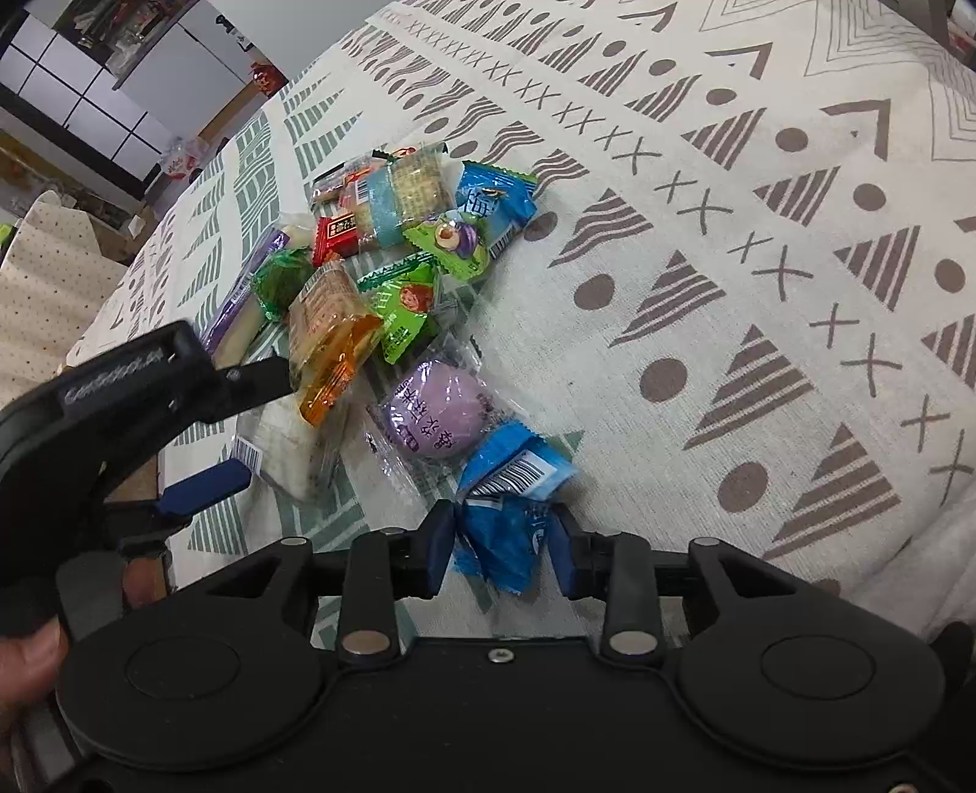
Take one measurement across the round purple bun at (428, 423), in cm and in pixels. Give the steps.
Actual size: about 4.1 cm
Opposite edges: (400, 452), (474, 378)
Size in pixels = sqrt((474 - 400)^2 + (452 - 378)^2) = 105 px
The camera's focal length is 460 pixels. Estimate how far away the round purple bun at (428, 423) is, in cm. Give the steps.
Distance from the camera = focal length * actual size / size in pixels = 460 * 4.1 / 105 = 18.0 cm
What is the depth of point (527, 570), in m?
0.123
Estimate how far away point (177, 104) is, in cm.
163.0
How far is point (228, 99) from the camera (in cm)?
179.9
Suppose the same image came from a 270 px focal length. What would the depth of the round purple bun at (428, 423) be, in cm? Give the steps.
Distance from the camera = focal length * actual size / size in pixels = 270 * 4.1 / 105 = 10.5 cm
